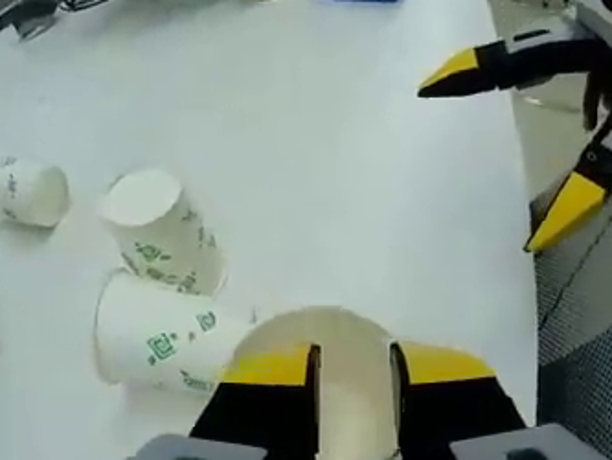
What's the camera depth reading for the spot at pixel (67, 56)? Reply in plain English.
Somewhere near 54.6 cm.
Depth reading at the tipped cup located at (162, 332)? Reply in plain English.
The tipped cup located at (162, 332) sits about 18.6 cm away.
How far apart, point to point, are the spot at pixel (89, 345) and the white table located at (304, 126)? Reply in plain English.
About 28.5 cm.
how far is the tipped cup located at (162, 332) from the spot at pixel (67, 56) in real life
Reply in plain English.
About 61.1 cm, straight-line.
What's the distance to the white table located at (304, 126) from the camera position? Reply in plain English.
It's roughly 38.4 cm from the lens.
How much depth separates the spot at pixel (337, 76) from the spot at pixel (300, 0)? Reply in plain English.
Roughly 18.6 cm.
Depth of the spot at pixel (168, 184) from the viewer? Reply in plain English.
Somewhere near 22.0 cm.
